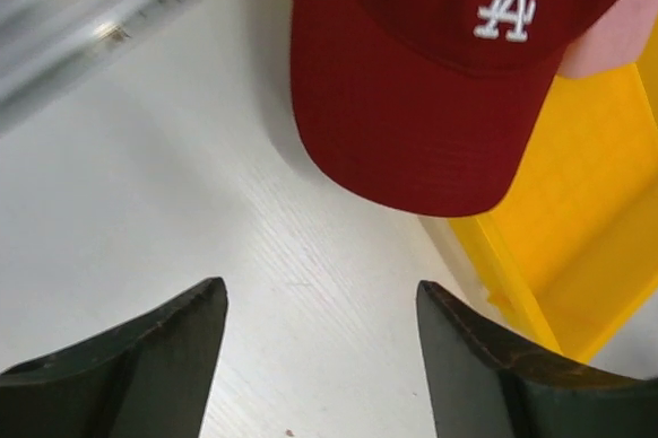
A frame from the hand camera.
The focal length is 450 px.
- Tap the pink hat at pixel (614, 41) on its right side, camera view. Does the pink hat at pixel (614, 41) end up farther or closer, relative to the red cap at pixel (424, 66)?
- closer
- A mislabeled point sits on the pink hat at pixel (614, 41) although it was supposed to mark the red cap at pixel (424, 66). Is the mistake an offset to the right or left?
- right
